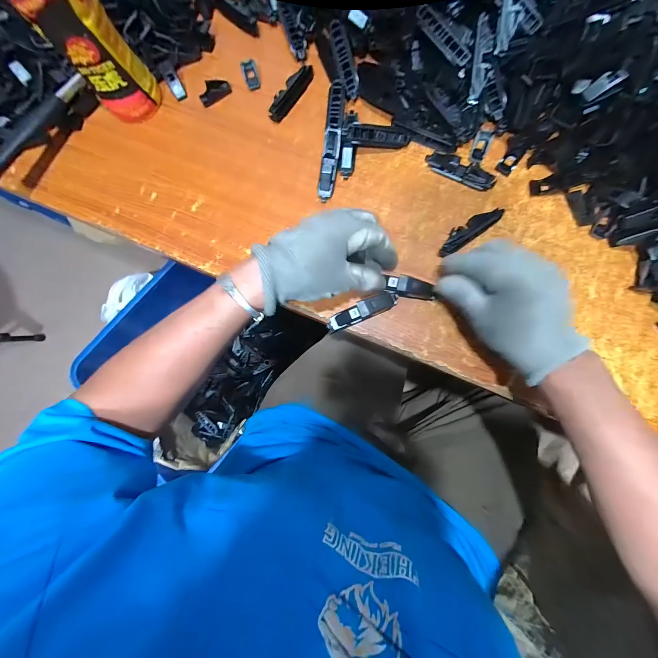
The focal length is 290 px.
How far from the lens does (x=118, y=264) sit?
1.27 metres

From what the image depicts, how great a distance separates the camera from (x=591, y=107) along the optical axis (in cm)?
29.8

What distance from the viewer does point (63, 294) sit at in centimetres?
111.8

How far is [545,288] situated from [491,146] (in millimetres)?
217

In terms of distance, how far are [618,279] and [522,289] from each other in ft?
0.57

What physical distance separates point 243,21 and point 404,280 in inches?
15.91

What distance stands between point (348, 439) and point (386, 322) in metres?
0.17

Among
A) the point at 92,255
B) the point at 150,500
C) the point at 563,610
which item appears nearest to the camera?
the point at 150,500

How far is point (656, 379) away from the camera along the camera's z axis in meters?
0.30

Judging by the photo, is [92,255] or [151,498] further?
[92,255]

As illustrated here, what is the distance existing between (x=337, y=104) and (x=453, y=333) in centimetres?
30.0

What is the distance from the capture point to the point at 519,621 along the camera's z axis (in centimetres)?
37.2

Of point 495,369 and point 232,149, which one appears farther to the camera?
point 232,149

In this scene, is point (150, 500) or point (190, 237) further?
point (190, 237)

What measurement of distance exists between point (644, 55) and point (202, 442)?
957mm

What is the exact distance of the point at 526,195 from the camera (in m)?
0.33

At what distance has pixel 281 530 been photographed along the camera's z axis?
226 mm

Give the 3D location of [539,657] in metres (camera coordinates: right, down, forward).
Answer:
(0.242, 0.378, 0.333)

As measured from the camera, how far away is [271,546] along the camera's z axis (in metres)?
0.21

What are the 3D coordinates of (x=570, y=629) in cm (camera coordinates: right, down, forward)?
(26.2, 32.7, 31.4)

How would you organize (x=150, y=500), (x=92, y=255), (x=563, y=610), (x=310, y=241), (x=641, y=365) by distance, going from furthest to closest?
(x=92, y=255)
(x=563, y=610)
(x=641, y=365)
(x=310, y=241)
(x=150, y=500)

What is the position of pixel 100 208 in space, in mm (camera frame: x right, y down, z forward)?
(-288, -152, 364)

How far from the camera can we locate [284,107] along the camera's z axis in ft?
1.18
